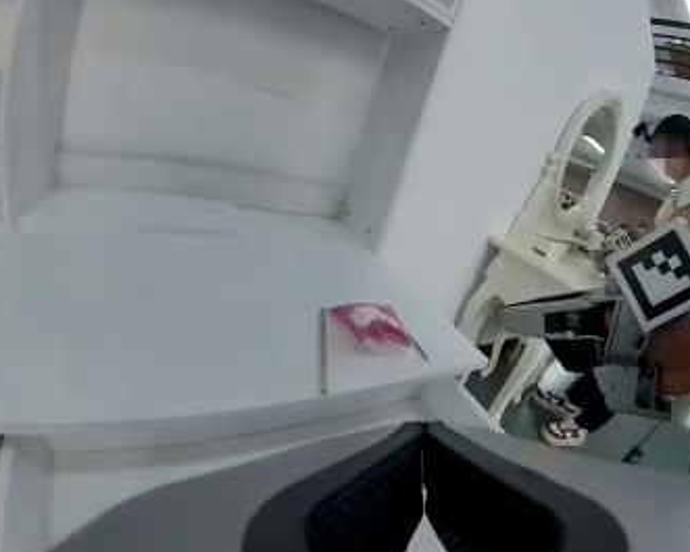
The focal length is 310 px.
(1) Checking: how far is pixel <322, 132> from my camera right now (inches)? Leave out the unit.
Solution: 30.0
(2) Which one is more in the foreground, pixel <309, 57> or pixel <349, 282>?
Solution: pixel <349, 282>
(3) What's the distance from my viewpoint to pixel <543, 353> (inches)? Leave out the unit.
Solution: 40.0
